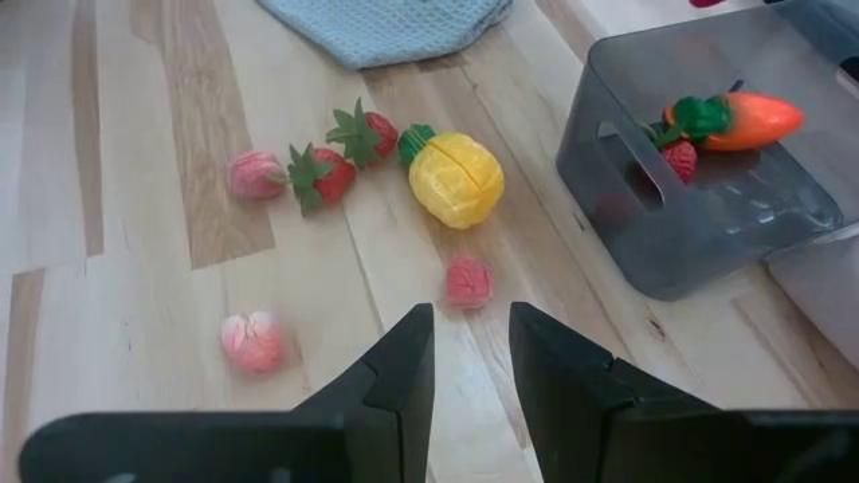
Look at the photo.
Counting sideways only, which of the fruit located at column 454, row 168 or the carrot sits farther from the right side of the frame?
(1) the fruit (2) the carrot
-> 1
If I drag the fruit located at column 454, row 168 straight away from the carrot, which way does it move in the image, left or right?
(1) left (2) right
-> 1
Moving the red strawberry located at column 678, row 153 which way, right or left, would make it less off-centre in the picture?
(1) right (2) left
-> 2
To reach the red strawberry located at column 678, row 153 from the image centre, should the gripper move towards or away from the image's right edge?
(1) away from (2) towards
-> 2
